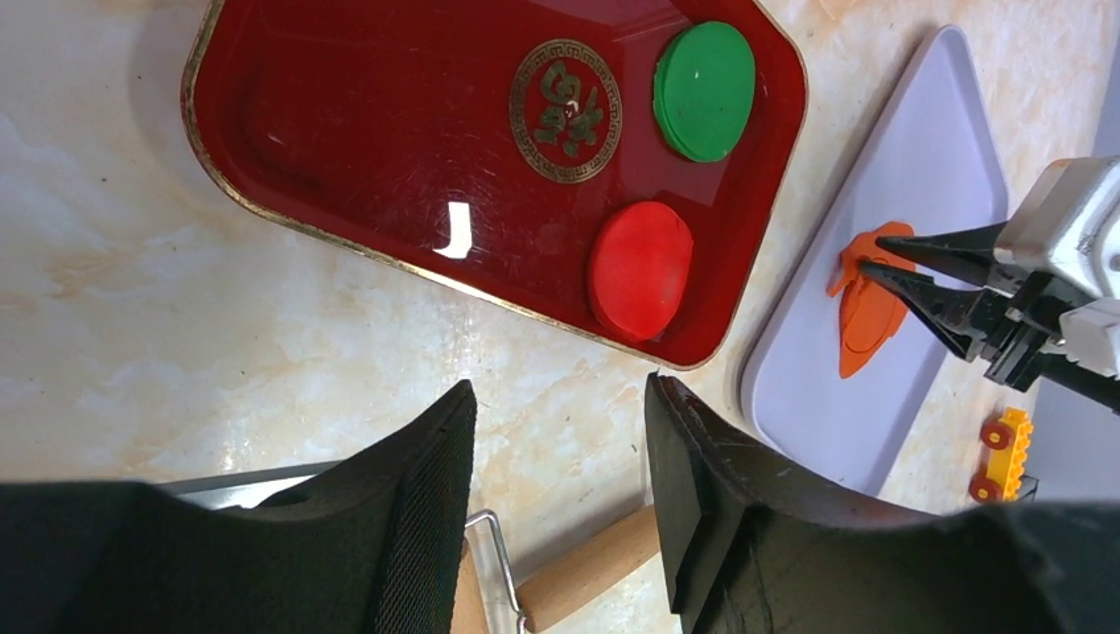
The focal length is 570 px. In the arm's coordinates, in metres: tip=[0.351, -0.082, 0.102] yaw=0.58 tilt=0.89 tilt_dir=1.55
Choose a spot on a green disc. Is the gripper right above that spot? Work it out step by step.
Green disc: pixel (705, 66)
Spot straight below the gripper: (440, 336)
Error right in the image ≈ 0.125 m
Error up in the image ≈ 0.113 m
Image right, in the arm's axes = (cos(yaw), sin(yaw)) = (cos(0.58), sin(0.58)) = (0.836, 0.548)
Image up, in the arm's axes = (-sin(yaw), cos(yaw)) = (-0.548, 0.836)
Move = error right · image right + error up · image up = 0.125 · (0.836, 0.548) + 0.113 · (-0.548, 0.836) = (0.043, 0.163) m
New position = tip + move = (0.351, -0.082) + (0.043, 0.163) = (0.394, 0.081) m
Length of the move = √(0.043² + 0.163²) = 0.169 m
Lined up (within 0.02 m)? 0.169 ≥ 0.02, so no
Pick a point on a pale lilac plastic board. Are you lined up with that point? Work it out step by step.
Pale lilac plastic board: pixel (927, 181)
Spot straight below the gripper: (440, 336)
Error right in the image ≈ 0.379 m
Error up in the image ≈ 0.073 m
Image right, in the arm's axes = (cos(yaw), sin(yaw)) = (cos(0.58), sin(0.58)) = (0.836, 0.548)
Image up, in the arm's axes = (-sin(yaw), cos(yaw)) = (-0.548, 0.836)
Move = error right · image right + error up · image up = 0.379 · (0.836, 0.548) + 0.073 · (-0.548, 0.836) = (0.277, 0.269) m
New position = tip + move = (0.351, -0.082) + (0.277, 0.269) = (0.628, 0.187) m
Length of the move = √(0.277² + 0.269²) = 0.386 m
Lined up (within 0.02 m)? 0.386 ≥ 0.02, so no
